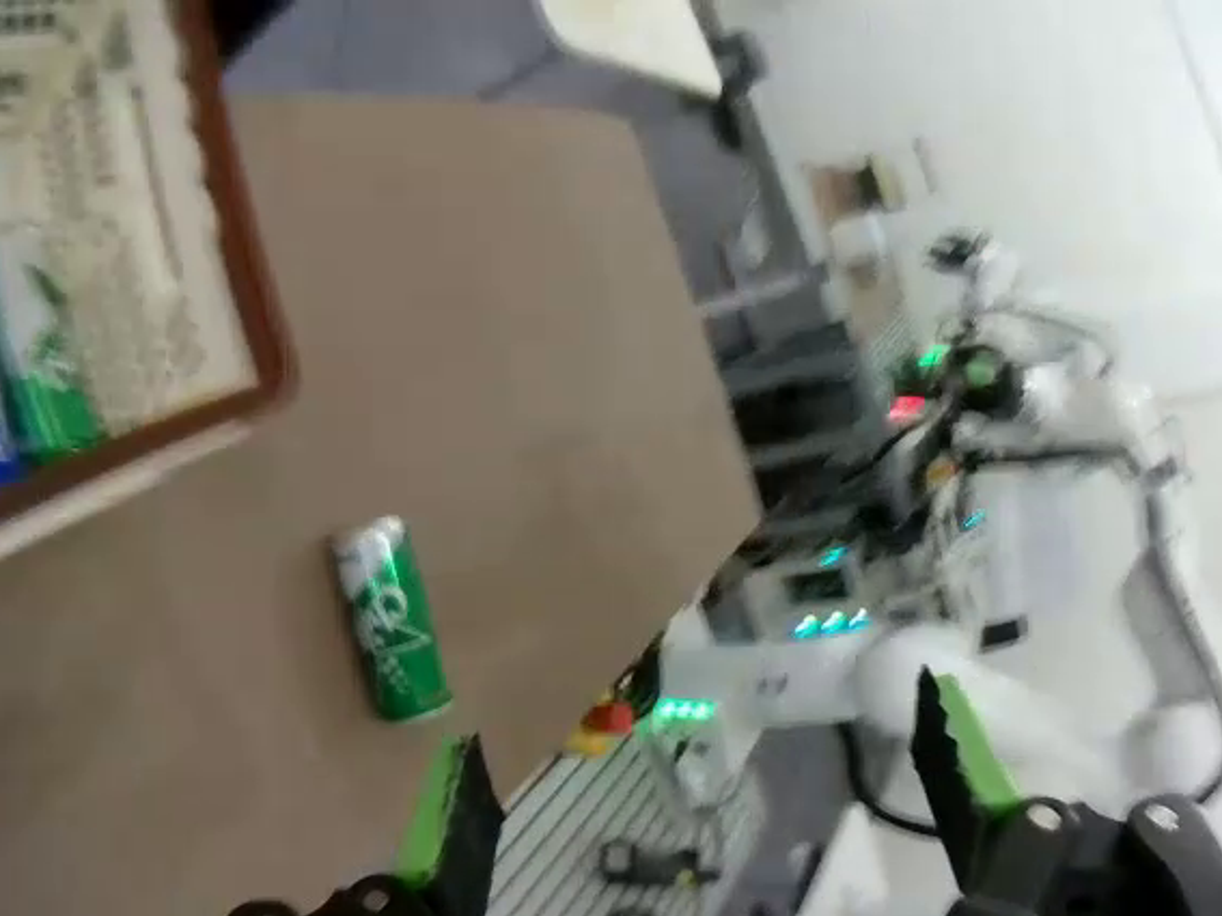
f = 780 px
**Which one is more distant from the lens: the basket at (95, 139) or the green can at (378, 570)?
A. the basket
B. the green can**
B.

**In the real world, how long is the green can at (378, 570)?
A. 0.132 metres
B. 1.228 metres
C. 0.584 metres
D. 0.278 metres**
A.

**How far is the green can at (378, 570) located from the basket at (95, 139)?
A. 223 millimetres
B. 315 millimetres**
B.

